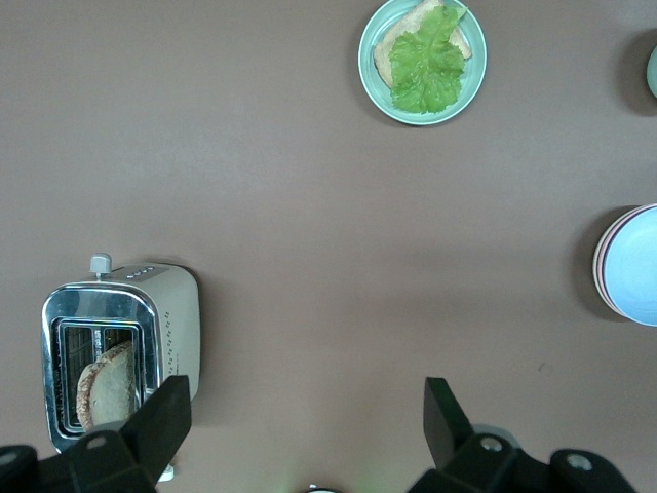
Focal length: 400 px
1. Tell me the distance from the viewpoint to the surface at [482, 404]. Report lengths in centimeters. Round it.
About 71 centimeters.
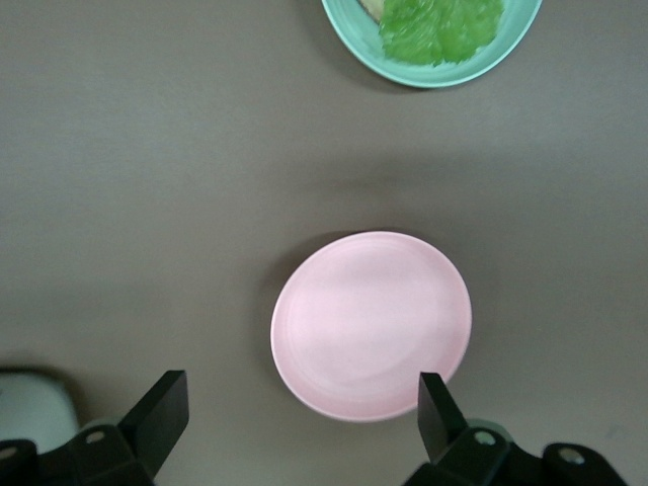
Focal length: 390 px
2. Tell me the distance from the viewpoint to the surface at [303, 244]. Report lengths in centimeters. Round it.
About 38 centimeters.
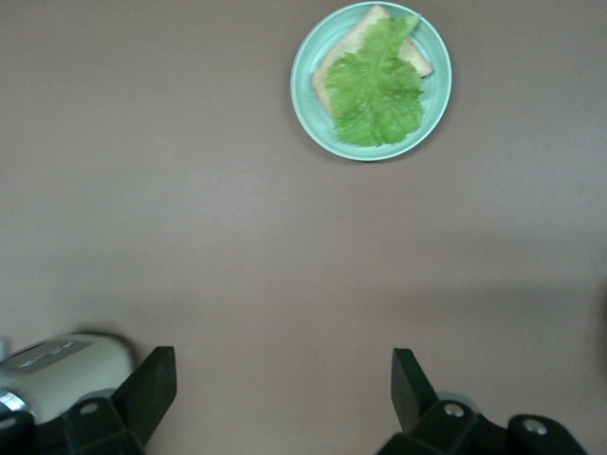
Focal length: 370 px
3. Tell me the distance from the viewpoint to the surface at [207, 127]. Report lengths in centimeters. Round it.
About 51 centimeters.
